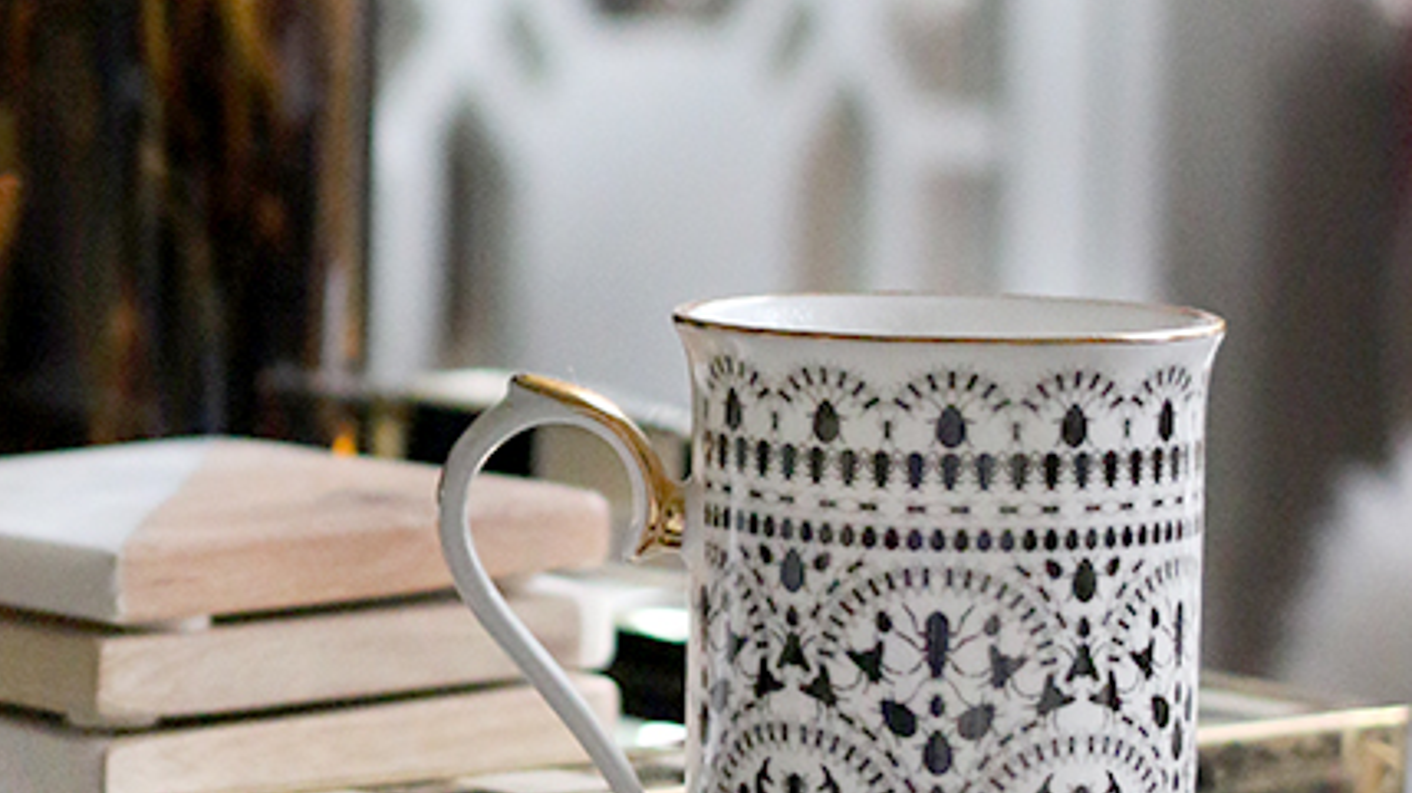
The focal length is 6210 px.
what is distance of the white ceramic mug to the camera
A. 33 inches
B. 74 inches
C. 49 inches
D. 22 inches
A
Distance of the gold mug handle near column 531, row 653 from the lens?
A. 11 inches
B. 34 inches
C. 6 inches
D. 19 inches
B
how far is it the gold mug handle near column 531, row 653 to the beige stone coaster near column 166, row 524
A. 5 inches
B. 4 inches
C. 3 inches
B
